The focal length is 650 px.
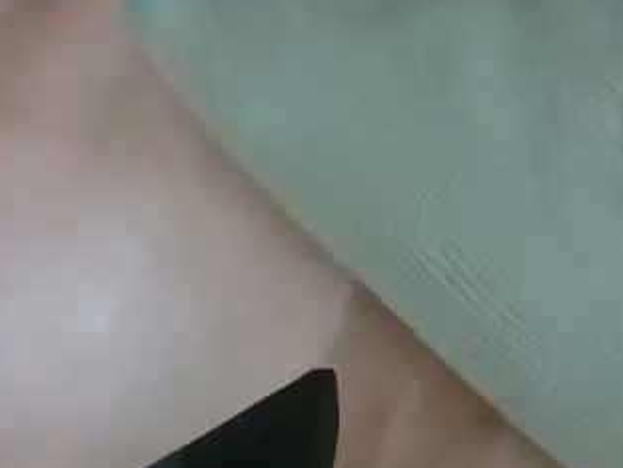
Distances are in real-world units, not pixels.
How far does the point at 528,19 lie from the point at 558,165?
0.129 feet

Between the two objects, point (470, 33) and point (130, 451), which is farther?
point (470, 33)

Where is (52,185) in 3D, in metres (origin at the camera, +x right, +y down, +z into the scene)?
(-0.055, -0.010, 0.155)

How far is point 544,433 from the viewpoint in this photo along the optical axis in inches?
5.64

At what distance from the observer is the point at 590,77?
0.164 metres

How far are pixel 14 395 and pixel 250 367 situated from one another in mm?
47

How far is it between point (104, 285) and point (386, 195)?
0.065 meters

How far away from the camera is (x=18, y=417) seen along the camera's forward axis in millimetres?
142

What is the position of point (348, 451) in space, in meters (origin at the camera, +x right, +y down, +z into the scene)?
(0.008, 0.049, 0.143)

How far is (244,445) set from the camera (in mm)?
77

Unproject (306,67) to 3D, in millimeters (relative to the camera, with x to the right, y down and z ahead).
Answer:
(0, -39, 159)

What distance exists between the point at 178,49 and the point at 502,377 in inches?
4.19

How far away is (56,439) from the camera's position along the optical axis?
0.464 feet

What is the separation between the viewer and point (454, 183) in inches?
6.07

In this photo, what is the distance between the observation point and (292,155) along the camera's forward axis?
0.504ft

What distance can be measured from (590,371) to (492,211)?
4.6 centimetres

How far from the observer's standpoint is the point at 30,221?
6.00 inches

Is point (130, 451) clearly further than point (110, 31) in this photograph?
No

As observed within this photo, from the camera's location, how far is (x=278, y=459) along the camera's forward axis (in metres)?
0.078
